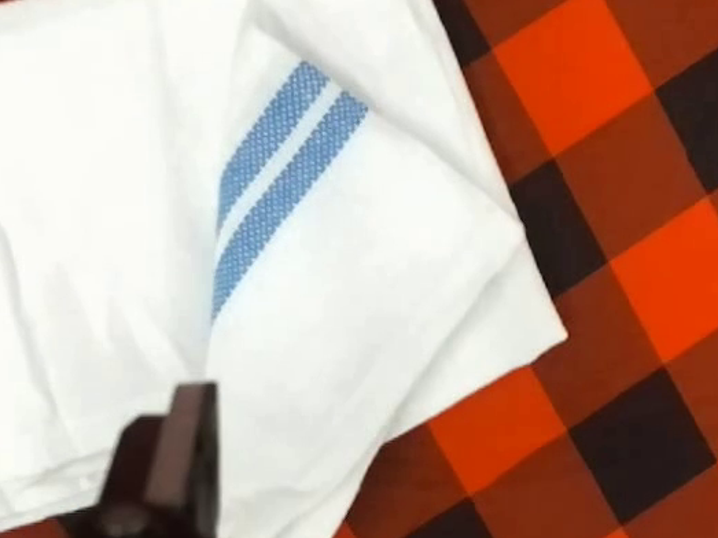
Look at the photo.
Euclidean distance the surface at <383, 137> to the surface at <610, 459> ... 14 centimeters.
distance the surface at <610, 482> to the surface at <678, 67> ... 14 centimeters.
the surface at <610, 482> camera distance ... 36 centimeters.
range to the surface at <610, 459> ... 36 centimeters.
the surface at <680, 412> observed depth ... 36 centimeters.
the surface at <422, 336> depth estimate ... 33 centimeters.
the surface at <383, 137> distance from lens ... 33 centimeters.
